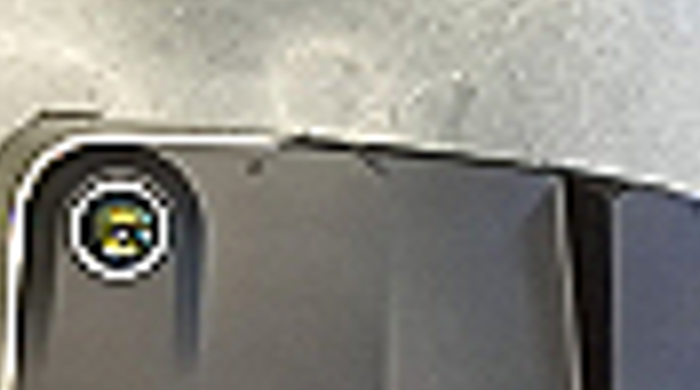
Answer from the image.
Find the distance between the spot at pixel (361, 314) and the camera. 0.464 meters.
Give me the range from the camera to the spot at pixel (592, 274). 0.569 meters.
Quick one: depth of the spot at pixel (266, 19)? 0.742 meters.
